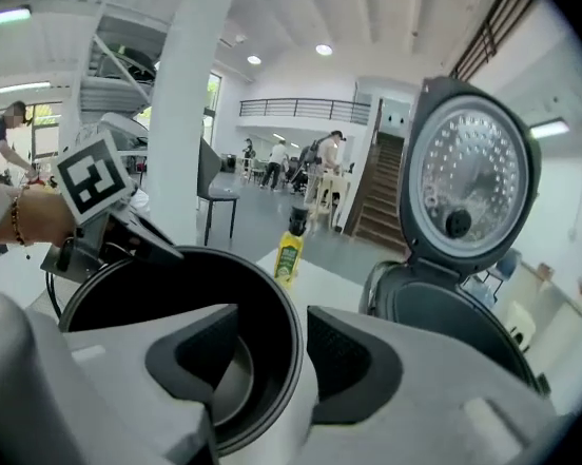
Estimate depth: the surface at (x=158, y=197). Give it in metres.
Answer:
0.704 m.
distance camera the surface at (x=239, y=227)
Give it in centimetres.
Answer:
179.8 cm.
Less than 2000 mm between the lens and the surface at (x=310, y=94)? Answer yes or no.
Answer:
No.
